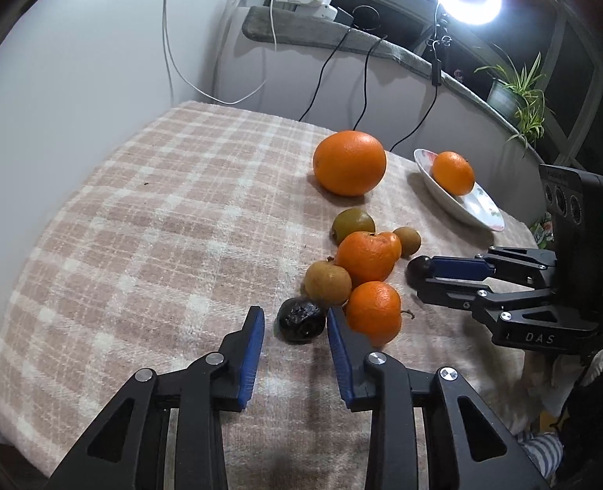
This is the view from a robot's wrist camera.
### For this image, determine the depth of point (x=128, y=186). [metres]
0.161 metres.

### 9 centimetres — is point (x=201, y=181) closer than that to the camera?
No.

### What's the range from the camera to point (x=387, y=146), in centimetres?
Close to 52.9 centimetres.

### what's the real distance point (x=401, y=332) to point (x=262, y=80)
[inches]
Looks like 20.5 inches.

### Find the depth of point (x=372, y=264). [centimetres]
Close to 13.8 centimetres.

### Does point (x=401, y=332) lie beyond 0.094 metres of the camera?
Yes.

